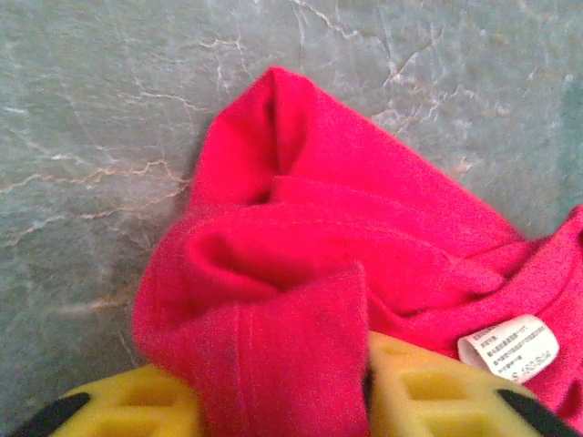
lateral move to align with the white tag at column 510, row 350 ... right by 6.8 centimeters
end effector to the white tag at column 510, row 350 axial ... 1.3 centimeters
